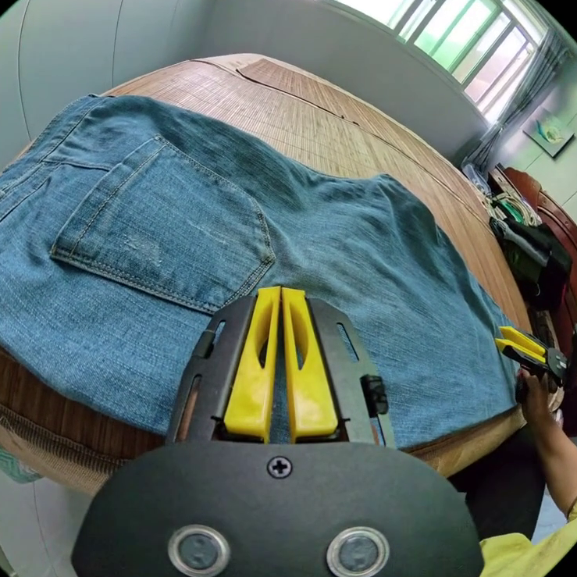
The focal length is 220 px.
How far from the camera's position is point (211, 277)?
0.155 meters

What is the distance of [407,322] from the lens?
22.7cm

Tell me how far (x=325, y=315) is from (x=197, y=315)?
87 mm

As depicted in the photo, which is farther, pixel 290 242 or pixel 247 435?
pixel 290 242

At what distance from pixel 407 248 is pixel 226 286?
0.867 ft

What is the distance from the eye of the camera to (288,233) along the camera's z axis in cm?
21.4

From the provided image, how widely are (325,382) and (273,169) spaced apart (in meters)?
0.236

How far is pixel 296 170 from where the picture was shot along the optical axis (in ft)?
0.834

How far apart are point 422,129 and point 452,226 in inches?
67.21

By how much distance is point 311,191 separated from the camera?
0.868 feet

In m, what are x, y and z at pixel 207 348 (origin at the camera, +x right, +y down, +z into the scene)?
(-0.033, 0.024, 0.084)

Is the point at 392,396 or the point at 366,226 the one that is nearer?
the point at 392,396

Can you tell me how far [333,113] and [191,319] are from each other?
2.289ft

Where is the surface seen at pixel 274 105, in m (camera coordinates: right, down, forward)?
(-0.027, -0.408, 0.394)

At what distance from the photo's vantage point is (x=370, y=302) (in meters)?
0.214

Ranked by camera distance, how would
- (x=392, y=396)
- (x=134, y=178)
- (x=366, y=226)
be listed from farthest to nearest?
(x=366, y=226)
(x=392, y=396)
(x=134, y=178)

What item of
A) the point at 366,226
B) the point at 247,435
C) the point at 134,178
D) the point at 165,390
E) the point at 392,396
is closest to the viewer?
the point at 247,435

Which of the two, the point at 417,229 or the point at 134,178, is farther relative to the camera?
the point at 417,229

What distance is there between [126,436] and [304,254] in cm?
20.5

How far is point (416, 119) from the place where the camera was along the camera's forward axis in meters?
1.354

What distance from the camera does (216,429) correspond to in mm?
57

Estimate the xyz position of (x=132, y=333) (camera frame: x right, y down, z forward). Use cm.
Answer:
(-9.4, 2.6, 11.1)

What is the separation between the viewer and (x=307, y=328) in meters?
0.097
